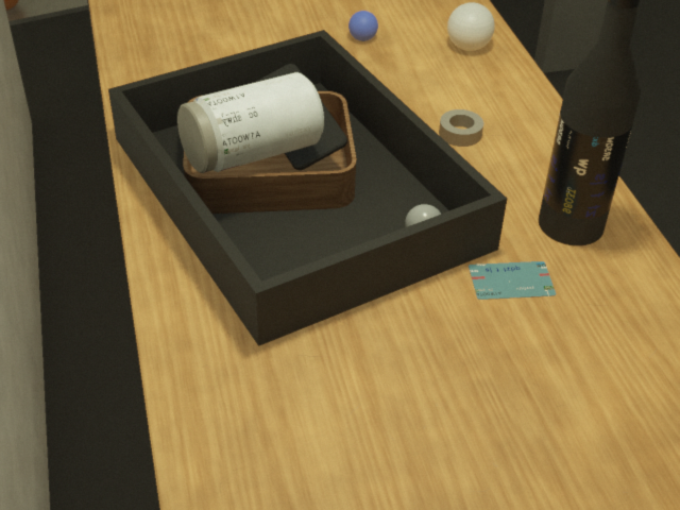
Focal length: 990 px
the ball at (471, 27) range from camera: 54 in
the spot at (299, 117) z-depth: 43 in
depth reading for the card at (511, 279): 42 in
z offset the spot at (65, 68) from the spot at (283, 136): 56 in
the spot at (259, 86) depth estimate: 43 in
depth at the spot at (496, 233): 43 in
the spot at (356, 225) z distance from camera: 45 in
